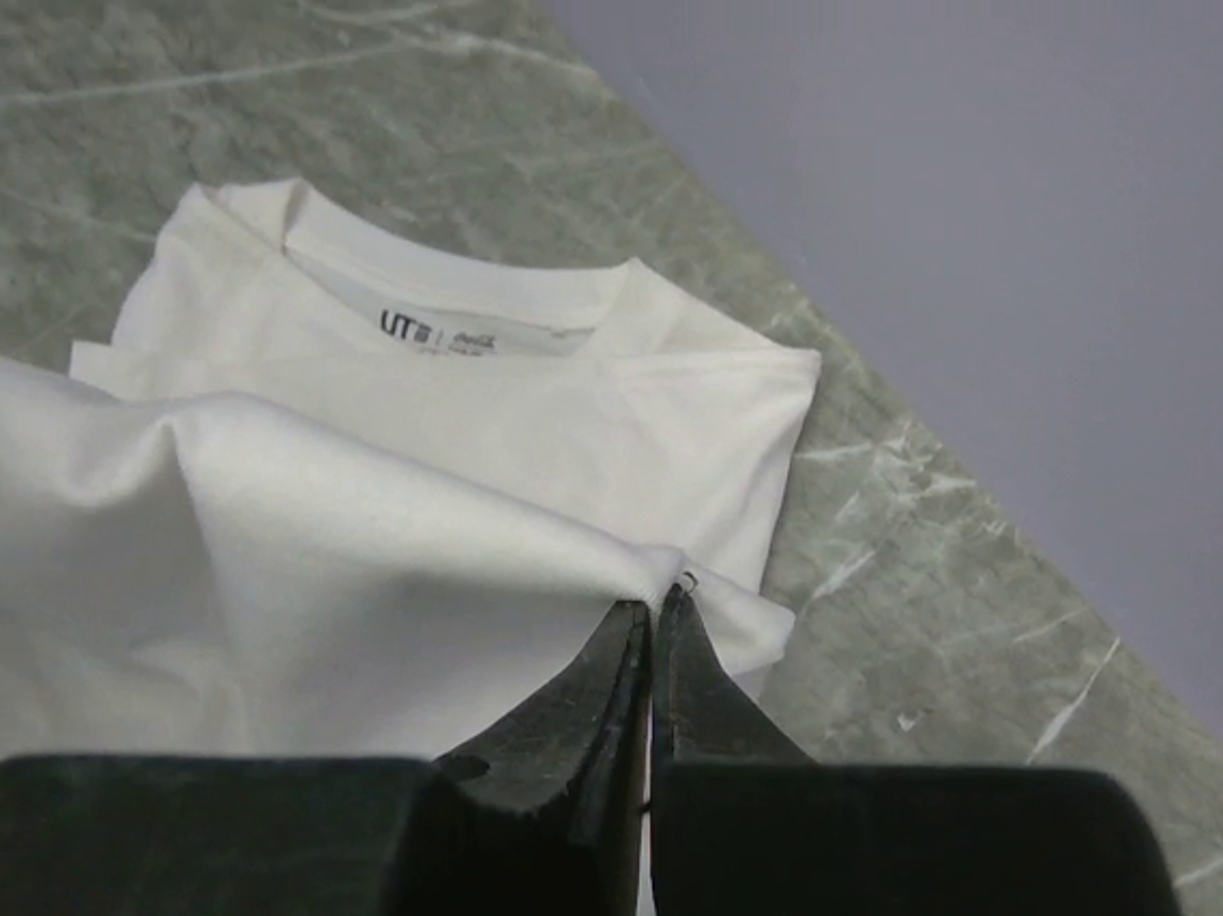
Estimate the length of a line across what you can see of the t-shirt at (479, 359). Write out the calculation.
Physical size ≈ 27.3 cm
Opposite edges: (153, 260), (789, 455)
Apparent size = √((789 − 153)² + (455 − 260)²) = 665 px
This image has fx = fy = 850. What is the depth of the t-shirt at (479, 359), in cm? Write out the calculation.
Distance from the camera = focal length × physical size / apparent size = 850 × 27.3 / 665 = 34.9 cm
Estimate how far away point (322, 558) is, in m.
0.143
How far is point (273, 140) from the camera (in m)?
0.372
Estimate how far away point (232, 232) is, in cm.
35.3
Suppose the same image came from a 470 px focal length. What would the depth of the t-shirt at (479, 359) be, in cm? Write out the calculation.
Distance from the camera = focal length × physical size / apparent size = 470 × 27.3 / 665 = 19.3 cm
